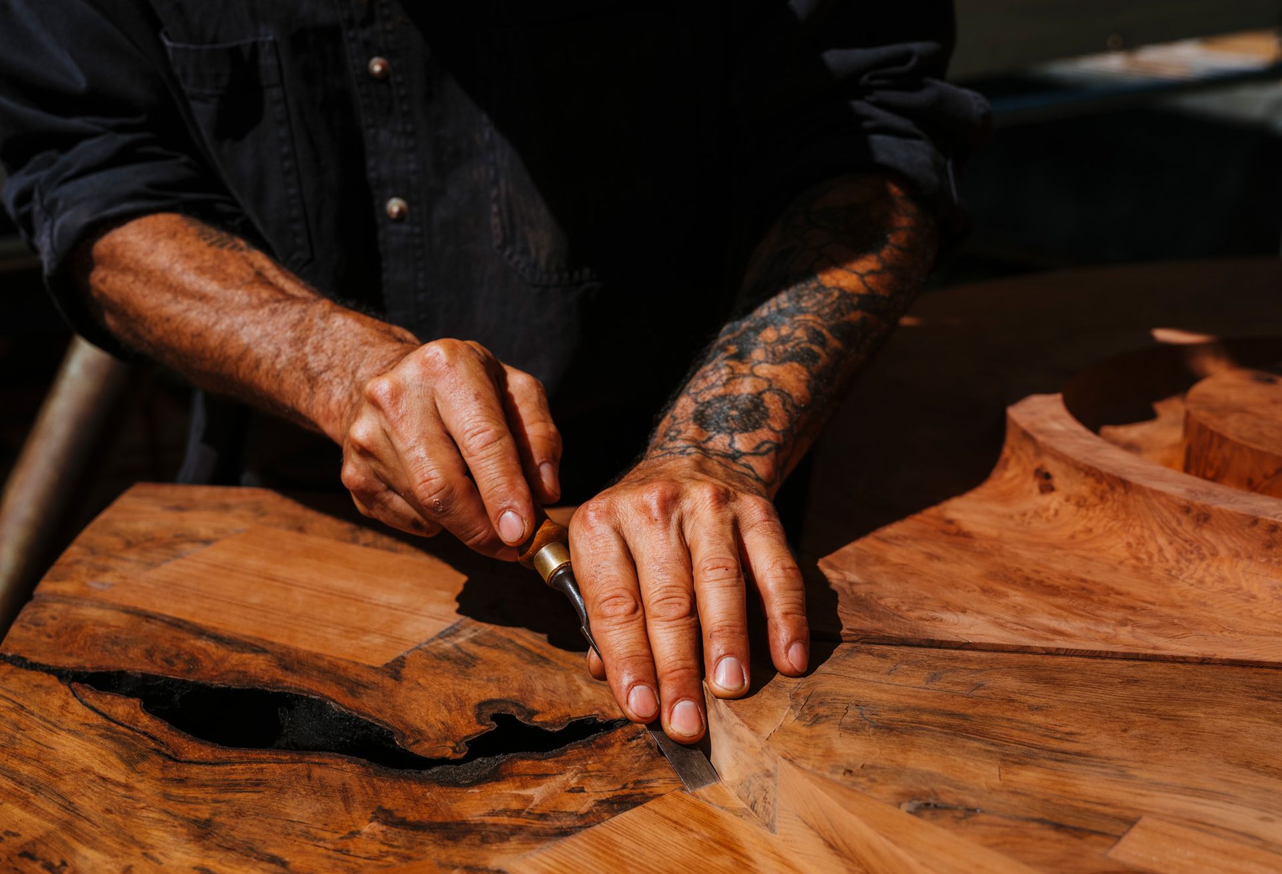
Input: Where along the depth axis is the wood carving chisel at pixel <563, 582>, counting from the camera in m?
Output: 0.874 m
